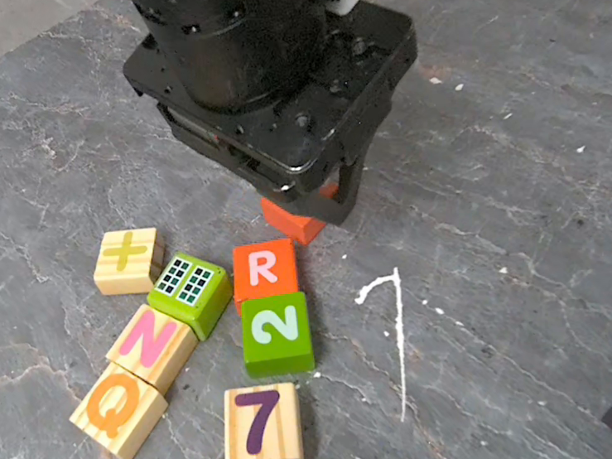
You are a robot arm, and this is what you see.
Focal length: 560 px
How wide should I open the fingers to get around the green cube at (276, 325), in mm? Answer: ~29mm
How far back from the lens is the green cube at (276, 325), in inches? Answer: ~9.5in
